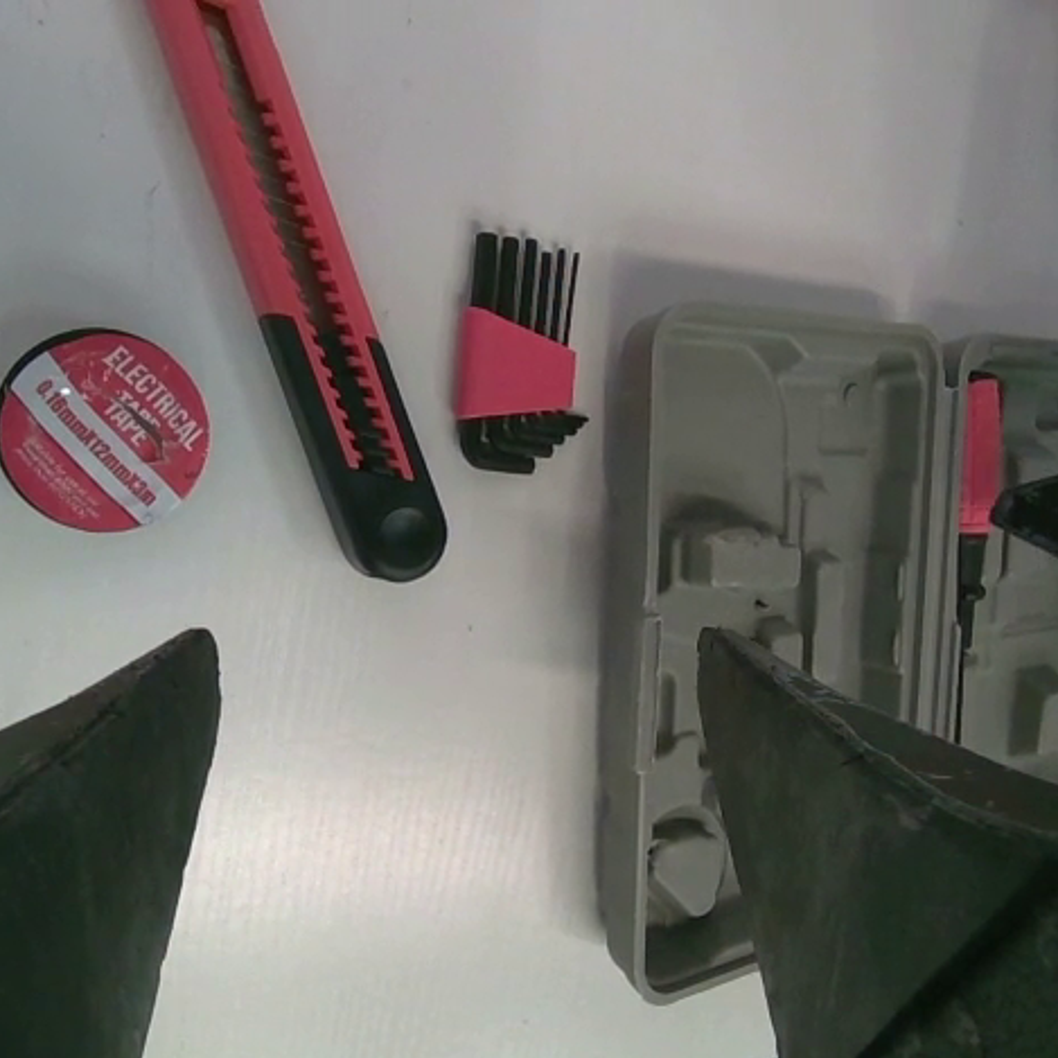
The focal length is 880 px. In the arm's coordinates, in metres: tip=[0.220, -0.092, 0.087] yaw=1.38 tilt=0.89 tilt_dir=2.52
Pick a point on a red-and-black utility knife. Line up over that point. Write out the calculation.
Red-and-black utility knife: pixel (224, 62)
Going straight down, the gripper lands at: (314, 593)
Gap right in the picture ≈ -0.022 m
Gap up in the picture ≈ 0.119 m
Picture right, in the arm's axes = (cos(yaw), sin(yaw)) = (cos(1.38), sin(1.38)) = (0.190, 0.982)
Picture up, in the arm's axes = (-sin(yaw), cos(yaw)) = (-0.982, 0.190)
Move = gap right × picture right + gap up × picture up = -0.022 × (0.190, 0.982) + 0.119 × (-0.982, 0.190) = (-0.121, 0.001) m
Goal = tip + move = (0.220, -0.092) + (-0.121, 0.001) = (0.099, -0.091) m
Length of the move = √((-0.121)² + 0.001²) = 0.121 m
Lined up before the move (within 0.02 m)? 0.121 ≥ 0.02, so no
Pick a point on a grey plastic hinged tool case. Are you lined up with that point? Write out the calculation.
Grey plastic hinged tool case: pixel (781, 441)
Going straight down, the gripper lands at: (314, 593)
Gap right in the picture ≈ 0.150 m
Gap up in the picture ≈ 0.038 m
Picture right, in the arm's axes = (cos(yaw), sin(yaw)) = (cos(1.38), sin(1.38)) = (0.190, 0.982)
Picture up, in the arm's axes = (-sin(yaw), cos(yaw)) = (-0.982, 0.190)
Move = gap right × picture right + gap up × picture up = 0.150 × (0.190, 0.982) + 0.038 × (-0.982, 0.190) = (-0.009, 0.155) m
Goal = tip + move = (0.220, -0.092) + (-0.009, 0.155) = (0.211, 0.063) m
Length of the move = √((-0.009)² + 0.155²) = 0.155 m
Lined up (within 0.02 m)? 0.155 ≥ 0.02, so no
